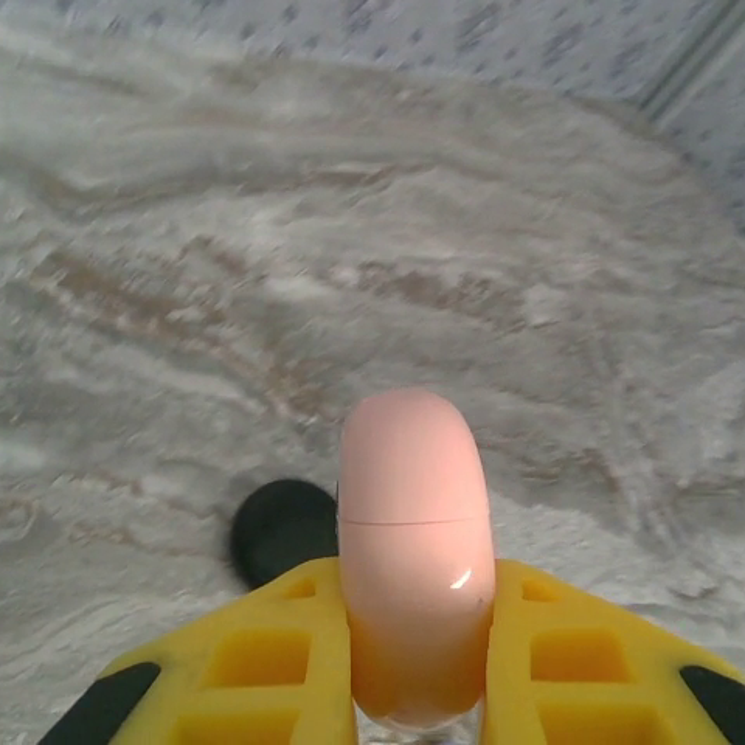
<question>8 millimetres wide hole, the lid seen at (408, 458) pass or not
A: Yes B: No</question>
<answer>B: No</answer>
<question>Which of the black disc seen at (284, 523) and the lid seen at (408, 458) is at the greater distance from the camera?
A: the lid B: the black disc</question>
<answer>B: the black disc</answer>
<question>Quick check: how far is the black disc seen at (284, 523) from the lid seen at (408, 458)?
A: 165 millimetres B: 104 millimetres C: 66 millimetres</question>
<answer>A: 165 millimetres</answer>
